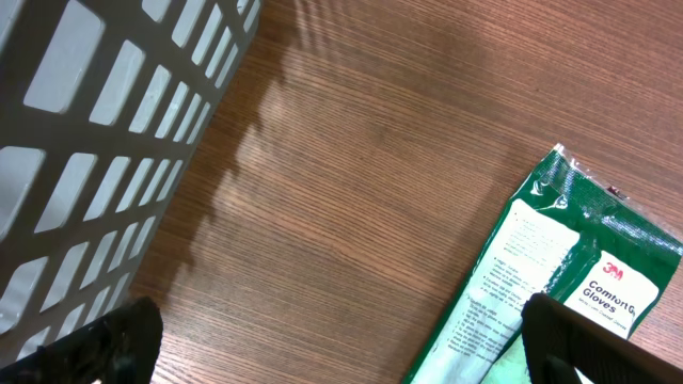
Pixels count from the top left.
Question: For alignment with the packet, what lateral step should the arm take? Tell me briefly.
Answer: 16.5 centimetres to the right or so.

Question: How far must you still advance to be level with the packet? Tell me briefly.
Answer: 13.3 centimetres or so.

